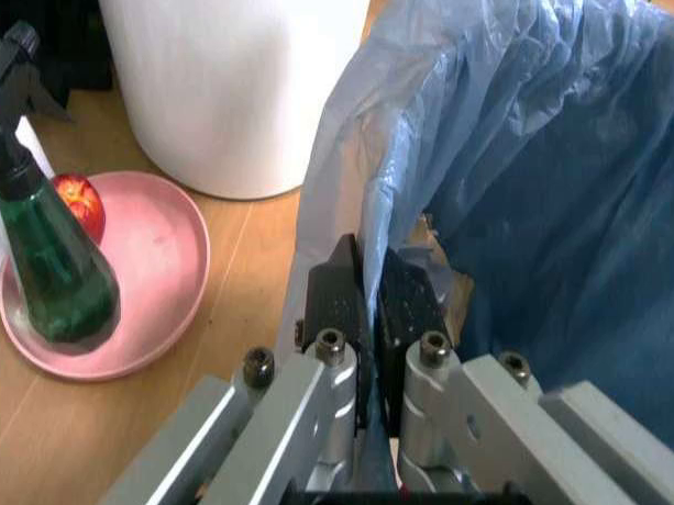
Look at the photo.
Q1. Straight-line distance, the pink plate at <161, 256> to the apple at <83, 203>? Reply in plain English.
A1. roughly 3.8 inches

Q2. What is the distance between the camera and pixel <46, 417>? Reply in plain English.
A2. Roughly 13.7 inches from the viewpoint.

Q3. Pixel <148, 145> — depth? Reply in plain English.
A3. About 19.7 inches from the camera.

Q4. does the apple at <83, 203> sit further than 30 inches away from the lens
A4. no

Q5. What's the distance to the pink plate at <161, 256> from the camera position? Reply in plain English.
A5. Estimated at 17.6 inches.

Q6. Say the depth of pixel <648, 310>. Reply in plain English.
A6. 8.0 inches, roughly.

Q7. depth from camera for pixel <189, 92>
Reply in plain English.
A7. It's about 16.4 inches away.

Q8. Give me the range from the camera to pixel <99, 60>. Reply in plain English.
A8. Approximately 21.7 inches.

